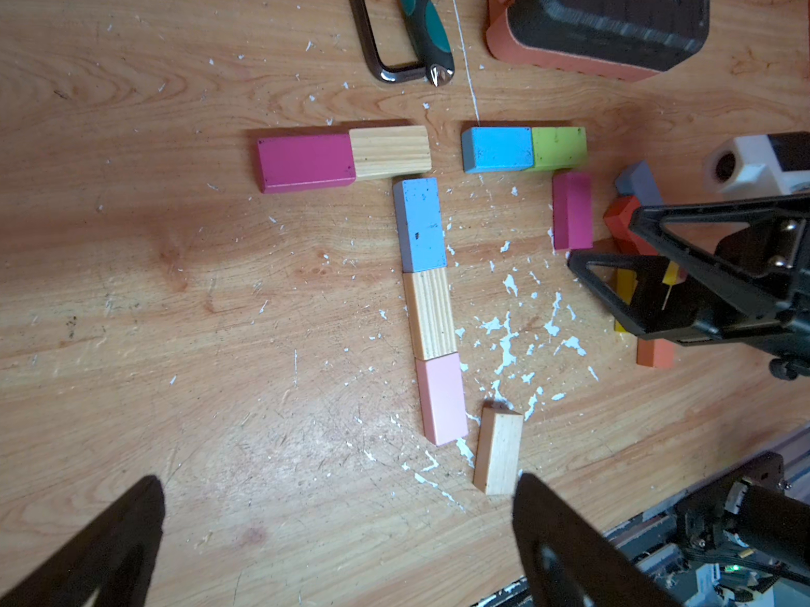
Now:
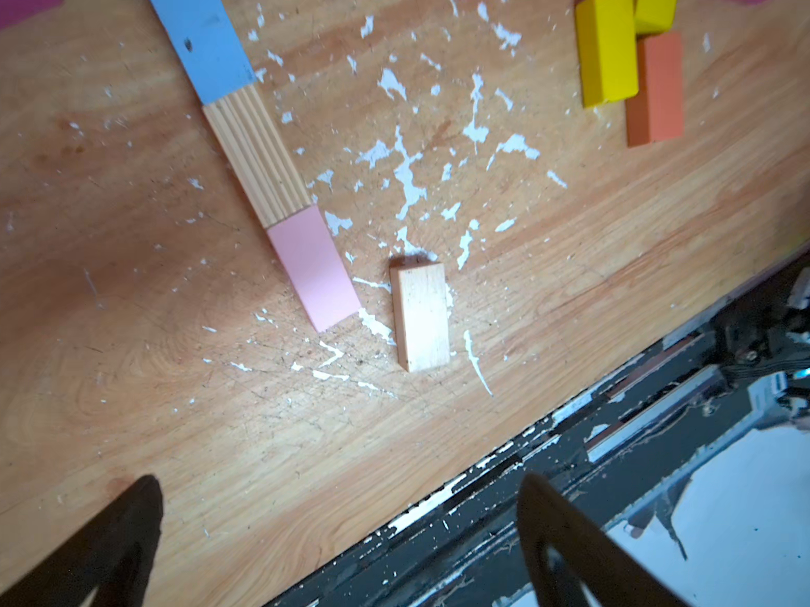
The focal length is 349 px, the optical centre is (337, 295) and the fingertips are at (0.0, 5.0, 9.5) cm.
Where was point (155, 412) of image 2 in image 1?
[300, 477]
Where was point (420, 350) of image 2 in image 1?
[495, 478]
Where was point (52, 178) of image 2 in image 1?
[300, 285]
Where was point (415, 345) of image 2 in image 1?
[492, 473]
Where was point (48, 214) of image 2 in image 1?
[288, 308]
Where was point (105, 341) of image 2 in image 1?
[289, 410]
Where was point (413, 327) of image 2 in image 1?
[495, 459]
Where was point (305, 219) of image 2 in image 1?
[450, 361]
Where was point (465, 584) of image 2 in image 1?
out of view
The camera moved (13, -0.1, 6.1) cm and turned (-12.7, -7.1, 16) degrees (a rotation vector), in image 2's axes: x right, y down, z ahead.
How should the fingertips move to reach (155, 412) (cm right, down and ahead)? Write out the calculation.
Same point in image 1: (300, 477)
Lens distortion: small
With the camera's turn undone = (300, 477) rotated by (12.7, 7.1, -16) degrees = (381, 386)
Shift in x = 381 - 155 = 226 px
Pixels from centre = 381 - 337 = 44 px
Depth = (focal length * move right - pixels from centre * move ahead) / shift = (349 * 13 - 44 * 6.1) / 226 = (4537 - 268.4) / 226 = 4268.6 / 226 = 18.9 cm
Right of the camera: about -9.9 cm
Down from the camera: about 5.9 cm
From the fingertips = (right, down, depth) - fingertips = (-9.9, 5.9, 18.9) - (0.0, 5.0, 9.5) = (-9.9, 0.9, 9.4) cm
Between the fingers? no
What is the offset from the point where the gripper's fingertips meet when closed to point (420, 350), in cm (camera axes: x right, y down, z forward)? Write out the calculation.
Same point in image 1: (495, 478)
Lens distortion: small
With the camera's turn undone = (495, 478) rotated by (12.7, 7.1, -16) degrees = (571, 344)
Shift in x = 571 - 420 = 151 px
Pixels from centre = 571 - 337 = 234 px
Depth = (focal length * move right - pixels from centre * move ahead) / shift = (349 * 13 - 234 * 6.1) / 151 = (4537 - 1427.4) / 151 = 3109.6 / 151 = 20.6 cm
Right of the camera = (x - centre x) * depth / focal length = (420 - 337) * 20.6 / 349 = 4.9 cm
Down from the camera = (y - centre y) * depth / focal length = (350 - 295) * 20.6 / 349 = 3.2 cm
From the fingertips = (right, down, depth) - fingertips = (4.9, 3.2, 20.6) - (0.0, 5.0, 9.5) = (4.9, -1.8, 11.1) cm
Between the fingers? no
